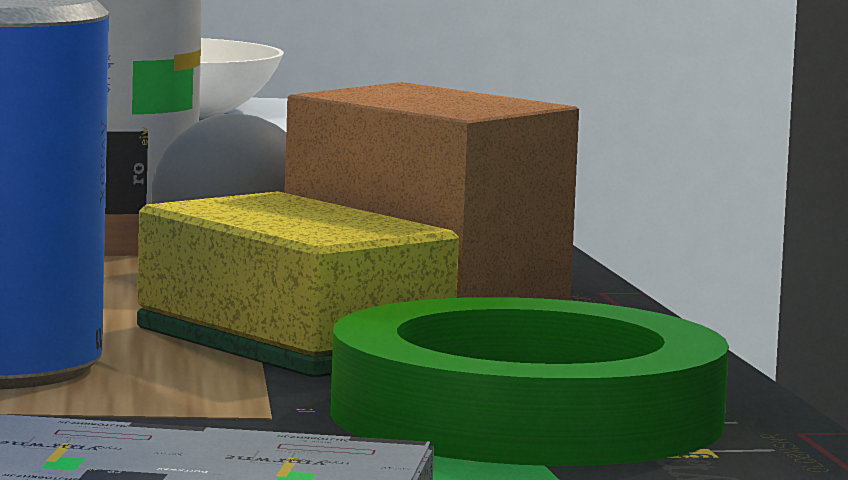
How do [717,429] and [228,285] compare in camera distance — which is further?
[228,285]

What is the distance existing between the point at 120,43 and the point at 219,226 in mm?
164

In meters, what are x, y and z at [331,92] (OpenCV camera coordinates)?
(-0.030, -0.048, 1.047)

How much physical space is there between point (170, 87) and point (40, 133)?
9.06 inches

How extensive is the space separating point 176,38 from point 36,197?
233 mm

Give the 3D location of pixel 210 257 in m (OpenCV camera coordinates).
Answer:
(-0.065, 0.005, 0.981)

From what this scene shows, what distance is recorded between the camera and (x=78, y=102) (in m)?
0.92

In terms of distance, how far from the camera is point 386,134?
1013 mm

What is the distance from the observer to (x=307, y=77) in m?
4.46

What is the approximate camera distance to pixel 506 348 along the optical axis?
0.94 meters

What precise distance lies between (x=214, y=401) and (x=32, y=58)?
0.11 meters

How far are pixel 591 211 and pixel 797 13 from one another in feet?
9.18

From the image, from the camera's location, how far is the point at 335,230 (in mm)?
973

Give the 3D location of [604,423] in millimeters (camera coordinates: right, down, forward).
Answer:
(48, 49, 856)

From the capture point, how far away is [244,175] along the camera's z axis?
3.513 ft

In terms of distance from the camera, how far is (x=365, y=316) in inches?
36.37

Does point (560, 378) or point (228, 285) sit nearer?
point (560, 378)

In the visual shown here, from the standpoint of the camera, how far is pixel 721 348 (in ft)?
2.94

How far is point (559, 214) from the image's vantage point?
103.5cm

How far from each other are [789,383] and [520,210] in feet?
1.27
